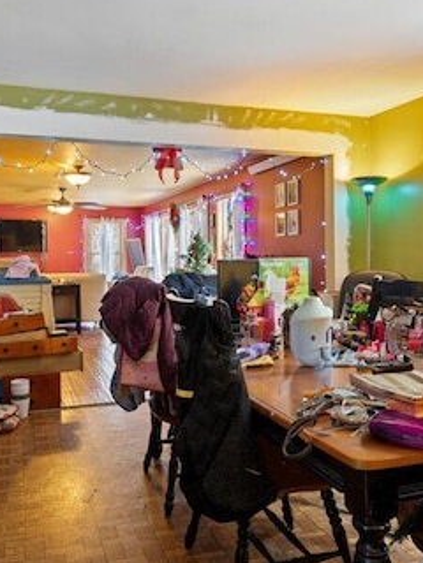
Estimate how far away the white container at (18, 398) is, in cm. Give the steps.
Edge pixels: (20, 377), (20, 418)
Actual size ≈ 30.2 cm
Size in the image = 418 − 377 = 41 px
Focal length ≈ 500 px
Distance from the camera = focal length × actual size ÷ size in the image = 500 × 30.2 ÷ 41 = 368.3 cm
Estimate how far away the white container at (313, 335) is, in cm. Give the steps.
Edge pixels: (311, 295), (311, 367)
Actual size ≈ 26.0 cm
Size in the image = 367 − 295 = 72 px
Distance from the camera = focal length × actual size ÷ size in the image = 500 × 26.0 ÷ 72 = 180.6 cm
